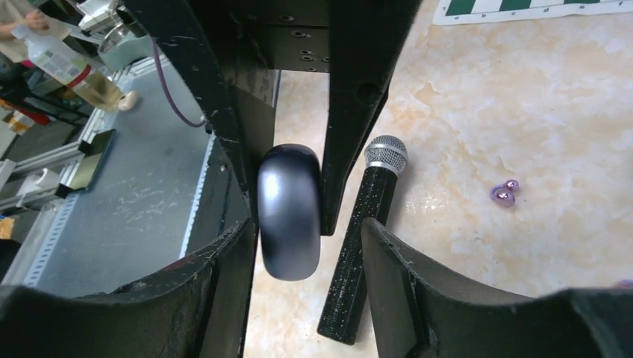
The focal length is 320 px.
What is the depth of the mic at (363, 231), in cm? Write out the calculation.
Real span ≈ 22.2 cm
Endpoints: (333, 338), (392, 135)
Apparent span = √((392 − 333)² + (338 − 135)²) = 211 px
Distance from the camera = focal length × real span / apparent span = 320 × 22.2 / 211 = 33.7 cm
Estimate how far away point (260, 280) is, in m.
0.403
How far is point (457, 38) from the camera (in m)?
0.465
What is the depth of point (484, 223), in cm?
32.7
